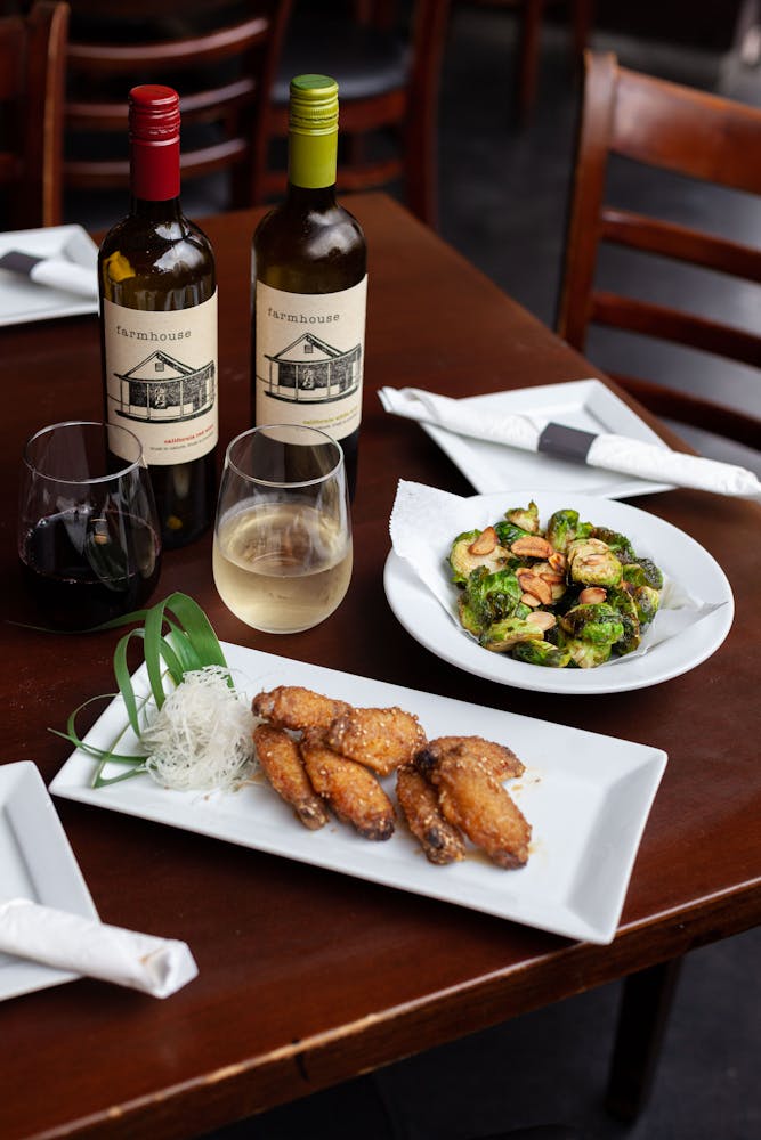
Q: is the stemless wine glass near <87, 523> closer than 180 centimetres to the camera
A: yep
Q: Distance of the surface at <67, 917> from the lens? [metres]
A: 0.960 metres from the camera.
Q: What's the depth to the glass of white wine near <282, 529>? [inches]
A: It's roughly 44.4 inches from the lens.
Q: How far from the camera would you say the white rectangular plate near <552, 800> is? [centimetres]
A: Around 105.5 centimetres.
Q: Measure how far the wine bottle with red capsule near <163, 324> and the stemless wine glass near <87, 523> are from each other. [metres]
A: Best guess: 0.125 metres.
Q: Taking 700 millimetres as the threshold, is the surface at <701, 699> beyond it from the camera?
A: yep
